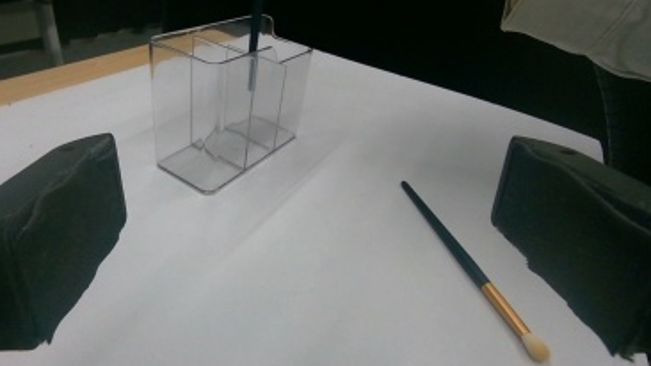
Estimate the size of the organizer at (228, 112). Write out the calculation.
Actual span ≈ 12.7 cm
Opposite edges: (229, 21), (236, 177)
Span in the image = √((236 - 229)² + (177 - 21)²) = 156 px
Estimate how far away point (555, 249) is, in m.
0.069
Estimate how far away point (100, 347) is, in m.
0.185
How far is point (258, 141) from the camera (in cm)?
31.4
